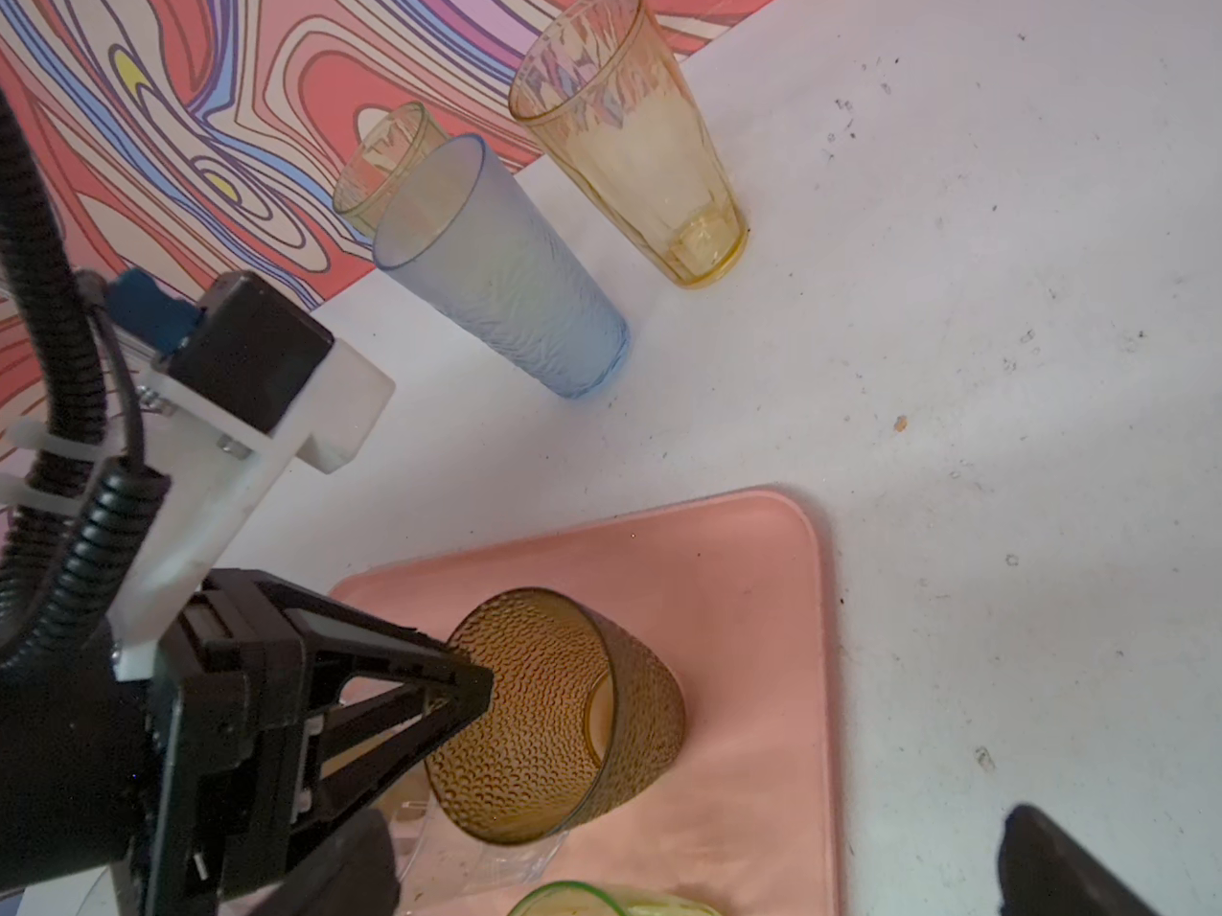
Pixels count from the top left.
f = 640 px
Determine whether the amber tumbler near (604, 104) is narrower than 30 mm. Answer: No
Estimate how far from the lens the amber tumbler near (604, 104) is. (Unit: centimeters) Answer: 29.8
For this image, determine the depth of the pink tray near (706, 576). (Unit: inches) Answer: 12.5
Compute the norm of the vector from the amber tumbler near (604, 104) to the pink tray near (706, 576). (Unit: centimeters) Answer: 21.4
